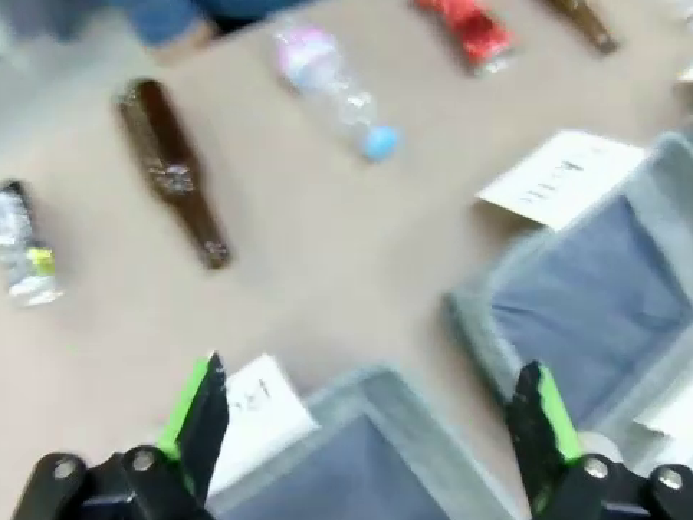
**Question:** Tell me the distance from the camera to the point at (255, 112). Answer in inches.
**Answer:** About 18.9 in.

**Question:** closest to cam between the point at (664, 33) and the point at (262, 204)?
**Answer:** The point at (262, 204).

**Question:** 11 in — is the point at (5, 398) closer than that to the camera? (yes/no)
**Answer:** No.

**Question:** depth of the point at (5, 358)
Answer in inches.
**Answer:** About 15.4 in.

